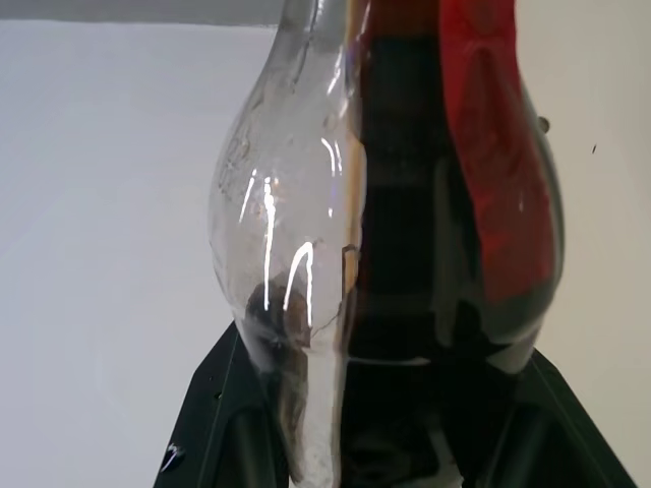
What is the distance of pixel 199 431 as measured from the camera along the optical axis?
0.06 m

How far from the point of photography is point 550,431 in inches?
2.58

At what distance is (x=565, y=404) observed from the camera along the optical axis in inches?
2.66

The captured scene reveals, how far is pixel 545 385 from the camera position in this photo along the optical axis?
7.1 cm

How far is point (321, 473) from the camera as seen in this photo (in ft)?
0.22

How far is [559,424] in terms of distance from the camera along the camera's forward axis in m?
0.07

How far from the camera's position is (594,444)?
62 mm
